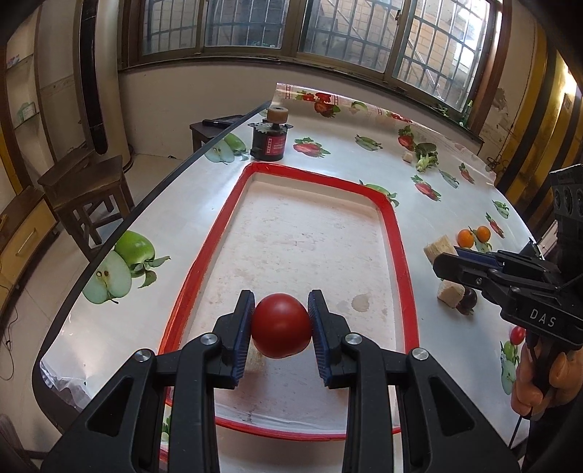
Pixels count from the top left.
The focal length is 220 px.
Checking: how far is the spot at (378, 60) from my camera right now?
approx. 101.7 cm
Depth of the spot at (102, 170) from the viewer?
approx. 78.8 cm
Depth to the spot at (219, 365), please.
approx. 7.0 cm
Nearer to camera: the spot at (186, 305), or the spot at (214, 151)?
the spot at (186, 305)
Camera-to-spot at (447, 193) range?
approx. 42.4 cm
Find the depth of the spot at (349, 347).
approx. 7.4 cm
